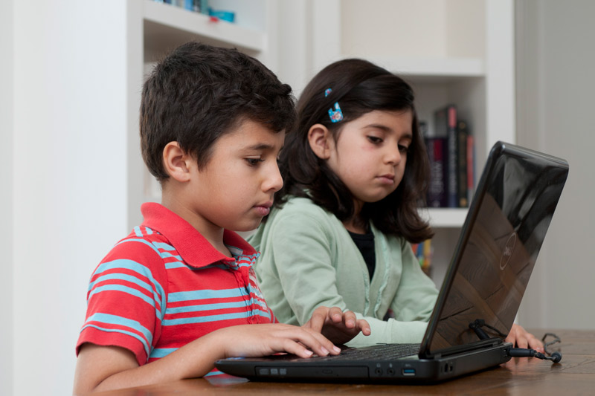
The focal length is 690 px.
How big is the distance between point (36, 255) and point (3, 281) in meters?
0.10

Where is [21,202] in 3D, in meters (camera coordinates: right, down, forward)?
(-0.66, 0.01, 1.66)

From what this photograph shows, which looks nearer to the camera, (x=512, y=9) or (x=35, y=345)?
(x=35, y=345)

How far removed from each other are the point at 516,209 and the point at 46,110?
1232 mm

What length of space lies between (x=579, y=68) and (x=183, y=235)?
2141 mm

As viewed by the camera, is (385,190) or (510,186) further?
(385,190)

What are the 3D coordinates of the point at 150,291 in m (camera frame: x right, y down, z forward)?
(-0.18, 0.12, 0.86)

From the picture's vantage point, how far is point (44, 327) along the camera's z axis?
1606 millimetres

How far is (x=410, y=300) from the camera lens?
1595 millimetres

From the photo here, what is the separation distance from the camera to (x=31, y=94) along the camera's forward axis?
5.42ft

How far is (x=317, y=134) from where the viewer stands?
155cm

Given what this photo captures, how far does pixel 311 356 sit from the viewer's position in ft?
2.54

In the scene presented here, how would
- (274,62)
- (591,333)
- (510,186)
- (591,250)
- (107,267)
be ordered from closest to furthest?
(510,186) < (107,267) < (591,333) < (274,62) < (591,250)

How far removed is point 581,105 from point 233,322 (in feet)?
6.85

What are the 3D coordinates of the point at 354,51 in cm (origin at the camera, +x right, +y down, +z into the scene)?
(20, -52, 246)

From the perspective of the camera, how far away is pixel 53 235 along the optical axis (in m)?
1.61

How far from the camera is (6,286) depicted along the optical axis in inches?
64.4

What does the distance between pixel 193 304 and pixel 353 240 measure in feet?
2.19

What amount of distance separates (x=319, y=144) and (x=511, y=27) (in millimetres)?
1006

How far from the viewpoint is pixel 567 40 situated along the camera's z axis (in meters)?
2.63

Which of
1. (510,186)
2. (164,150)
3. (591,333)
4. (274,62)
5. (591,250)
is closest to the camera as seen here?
(510,186)

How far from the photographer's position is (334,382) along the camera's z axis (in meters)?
0.70

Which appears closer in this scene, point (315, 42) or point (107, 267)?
point (107, 267)
